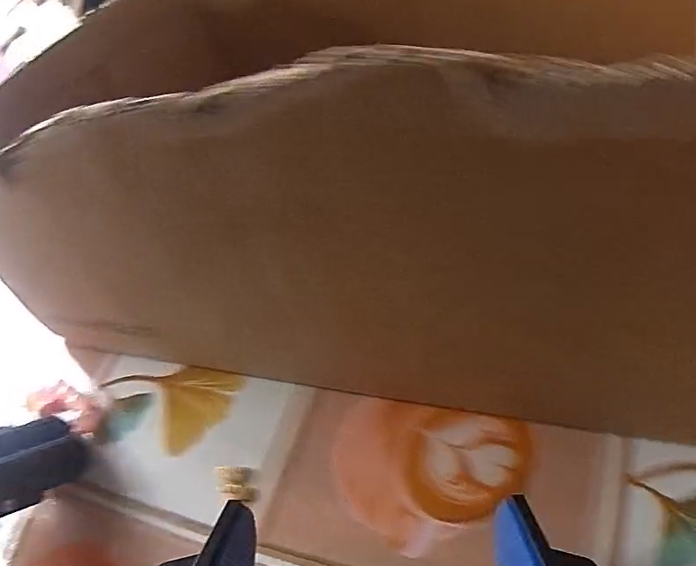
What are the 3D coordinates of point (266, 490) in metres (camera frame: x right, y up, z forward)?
(-0.025, -0.061, 0.153)

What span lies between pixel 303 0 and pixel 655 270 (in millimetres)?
275

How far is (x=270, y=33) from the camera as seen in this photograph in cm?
31.6

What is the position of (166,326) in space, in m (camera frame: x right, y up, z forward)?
(-0.063, -0.013, 0.180)

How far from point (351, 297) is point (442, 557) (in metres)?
0.071

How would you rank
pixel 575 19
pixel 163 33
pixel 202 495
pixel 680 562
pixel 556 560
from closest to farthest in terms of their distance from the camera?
pixel 556 560 < pixel 680 562 < pixel 202 495 < pixel 575 19 < pixel 163 33

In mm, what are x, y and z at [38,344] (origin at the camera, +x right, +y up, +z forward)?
(-155, -24, 238)

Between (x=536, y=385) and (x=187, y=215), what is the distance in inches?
3.87

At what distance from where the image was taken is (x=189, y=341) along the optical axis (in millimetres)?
183

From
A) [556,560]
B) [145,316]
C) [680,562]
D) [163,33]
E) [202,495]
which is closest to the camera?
[556,560]

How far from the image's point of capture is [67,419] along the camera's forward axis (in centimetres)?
19.7

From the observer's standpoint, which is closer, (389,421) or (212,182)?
(212,182)

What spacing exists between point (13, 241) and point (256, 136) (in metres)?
0.128

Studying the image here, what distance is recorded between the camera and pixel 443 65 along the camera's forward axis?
0.259 feet

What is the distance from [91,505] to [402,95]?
0.166 metres

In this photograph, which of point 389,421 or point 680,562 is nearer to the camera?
point 680,562

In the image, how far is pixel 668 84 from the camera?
0.216 ft

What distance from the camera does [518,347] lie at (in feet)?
0.408

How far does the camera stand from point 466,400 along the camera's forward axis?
150mm

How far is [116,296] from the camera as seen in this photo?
177 millimetres

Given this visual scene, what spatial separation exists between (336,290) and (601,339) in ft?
0.209

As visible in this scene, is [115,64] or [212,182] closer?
[212,182]

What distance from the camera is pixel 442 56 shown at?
0.258ft
